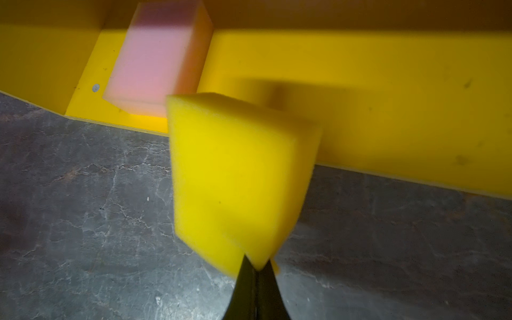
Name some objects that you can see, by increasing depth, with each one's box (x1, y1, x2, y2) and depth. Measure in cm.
- yellow shelf box: [0, 0, 512, 198]; 13.1 cm
- pink sponge: [103, 0, 213, 117]; 15.4 cm

